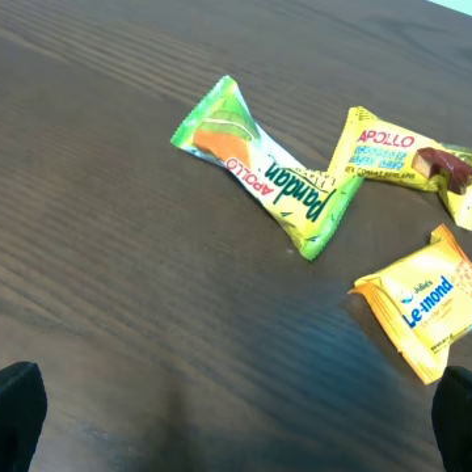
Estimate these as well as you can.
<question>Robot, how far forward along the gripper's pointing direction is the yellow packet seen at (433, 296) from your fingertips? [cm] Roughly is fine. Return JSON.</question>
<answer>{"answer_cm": 11}</answer>
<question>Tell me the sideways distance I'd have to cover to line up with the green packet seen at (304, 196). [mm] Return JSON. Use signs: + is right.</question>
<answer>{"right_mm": 38}</answer>
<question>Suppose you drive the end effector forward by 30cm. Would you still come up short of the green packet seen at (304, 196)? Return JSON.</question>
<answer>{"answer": false}</answer>
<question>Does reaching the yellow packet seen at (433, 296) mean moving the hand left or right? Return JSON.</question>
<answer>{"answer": "right"}</answer>
